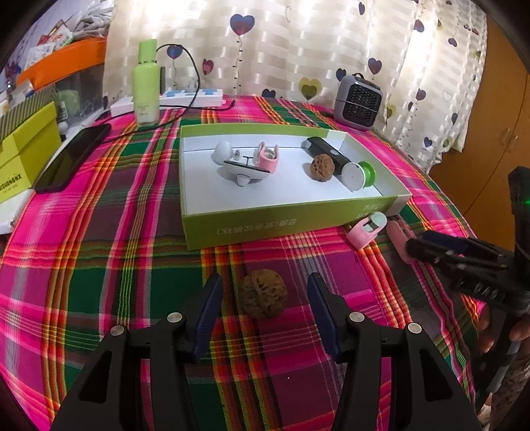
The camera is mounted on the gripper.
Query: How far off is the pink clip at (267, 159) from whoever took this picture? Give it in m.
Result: around 0.205m
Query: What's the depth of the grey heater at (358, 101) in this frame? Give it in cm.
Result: around 38.0cm
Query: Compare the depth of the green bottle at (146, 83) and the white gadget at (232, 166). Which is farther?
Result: the green bottle
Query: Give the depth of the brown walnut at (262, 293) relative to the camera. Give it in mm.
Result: around 107mm
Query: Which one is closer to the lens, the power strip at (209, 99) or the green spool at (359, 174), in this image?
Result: the green spool
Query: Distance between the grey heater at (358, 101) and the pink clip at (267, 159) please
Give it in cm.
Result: around 35.7cm
